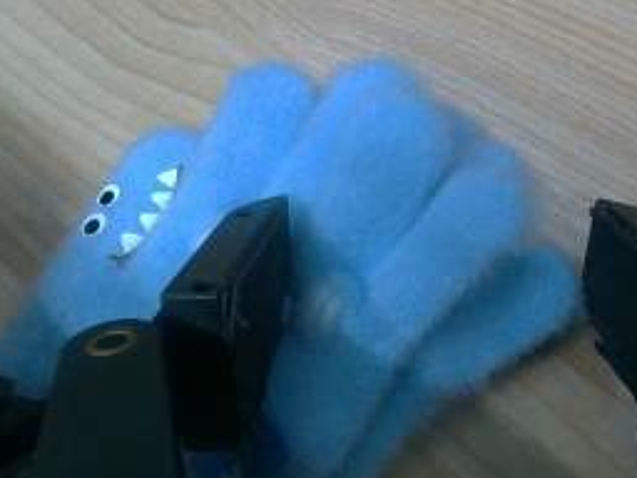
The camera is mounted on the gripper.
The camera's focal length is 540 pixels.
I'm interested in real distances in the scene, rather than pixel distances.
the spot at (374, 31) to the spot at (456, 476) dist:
105 millimeters
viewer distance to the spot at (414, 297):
92 millimeters
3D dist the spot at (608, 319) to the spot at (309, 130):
59 millimeters
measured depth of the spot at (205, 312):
67 millimeters
